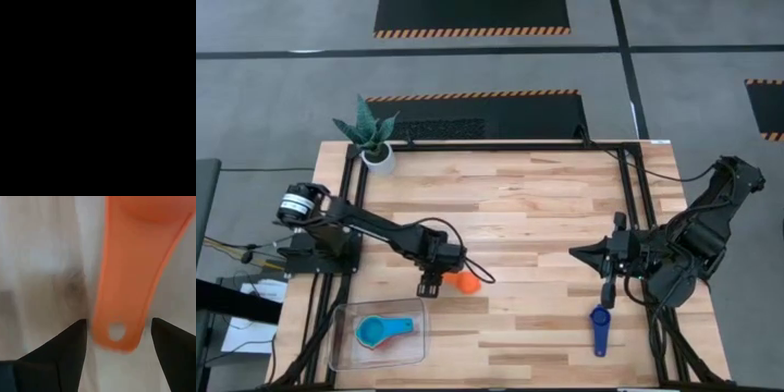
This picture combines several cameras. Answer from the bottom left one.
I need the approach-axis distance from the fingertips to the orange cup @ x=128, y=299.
5 millimeters
